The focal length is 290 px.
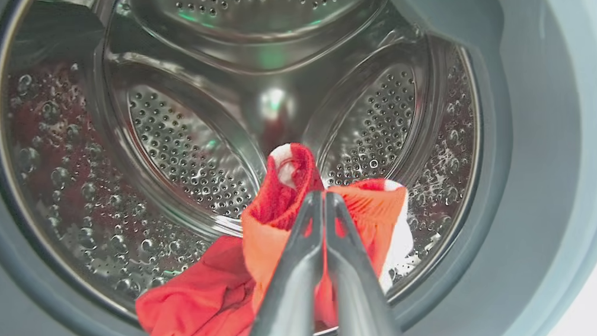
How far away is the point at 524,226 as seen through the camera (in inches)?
4.71

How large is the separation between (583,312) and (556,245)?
0.183 feet

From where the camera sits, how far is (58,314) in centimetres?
19.1

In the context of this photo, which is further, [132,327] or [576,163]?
[132,327]

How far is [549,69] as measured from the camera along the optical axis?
0.086 meters

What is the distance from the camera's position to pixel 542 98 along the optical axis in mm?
95

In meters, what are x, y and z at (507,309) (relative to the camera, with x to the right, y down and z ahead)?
(0.094, 0.064, 0.128)

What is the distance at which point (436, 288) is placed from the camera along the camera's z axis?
166mm

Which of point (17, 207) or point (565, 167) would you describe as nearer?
point (565, 167)

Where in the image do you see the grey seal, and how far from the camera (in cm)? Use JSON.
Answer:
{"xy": [532, 118], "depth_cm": 10.2}

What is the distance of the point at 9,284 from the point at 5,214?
44mm

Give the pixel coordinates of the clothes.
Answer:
(207, 301)

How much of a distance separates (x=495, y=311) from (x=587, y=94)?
0.334 ft

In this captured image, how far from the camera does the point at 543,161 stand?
0.345 ft

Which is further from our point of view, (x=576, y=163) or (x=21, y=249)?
(x=21, y=249)

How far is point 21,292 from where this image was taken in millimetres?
177

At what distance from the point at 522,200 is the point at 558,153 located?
0.091ft

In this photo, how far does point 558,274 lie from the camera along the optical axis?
0.385 feet

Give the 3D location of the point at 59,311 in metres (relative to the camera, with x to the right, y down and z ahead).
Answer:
(-0.150, 0.090, 0.193)
